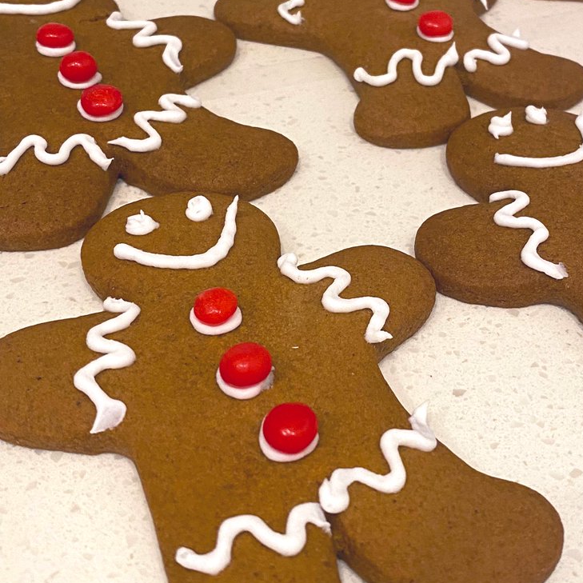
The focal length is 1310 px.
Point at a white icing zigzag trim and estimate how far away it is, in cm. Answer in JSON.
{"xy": [107, 362], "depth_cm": 23.8}
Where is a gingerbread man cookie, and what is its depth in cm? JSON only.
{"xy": [399, 35], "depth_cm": 32.2}
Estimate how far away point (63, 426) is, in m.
0.23
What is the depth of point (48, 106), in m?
0.29
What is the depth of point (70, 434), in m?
0.23
